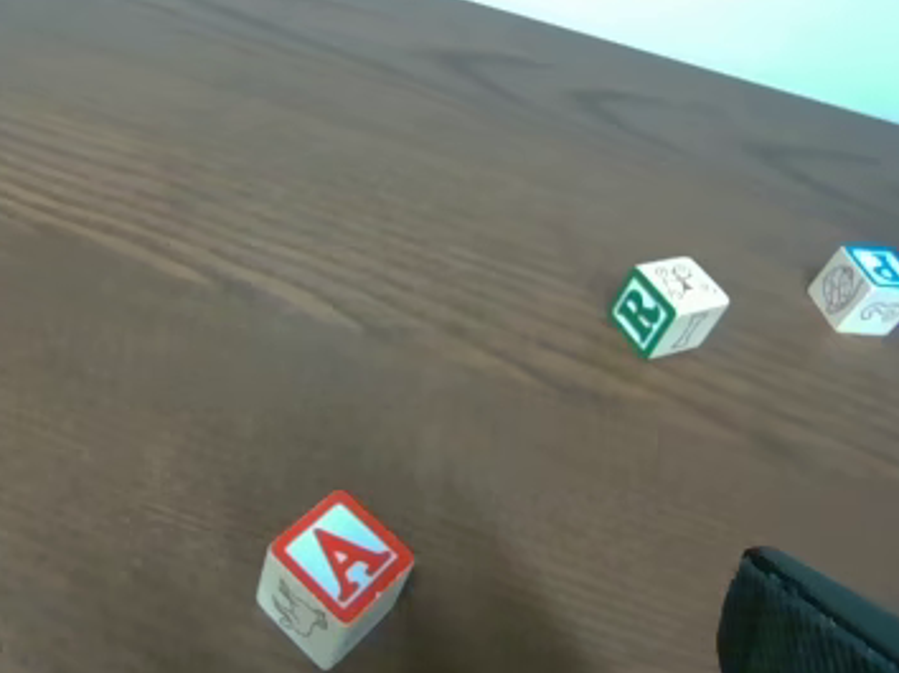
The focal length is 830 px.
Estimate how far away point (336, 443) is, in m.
0.28
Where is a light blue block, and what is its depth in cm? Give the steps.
Pixel: (864, 290)
Edges: (832, 257), (897, 322)
Span in pixels = √((897 − 832)² + (322 − 257)²) = 92 px
True span ≈ 4.1 cm
Depth = focal length × true span / span in pixels = 830 × 4.1 / 92 = 37.0 cm
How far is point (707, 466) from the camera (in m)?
0.31
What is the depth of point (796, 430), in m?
0.33
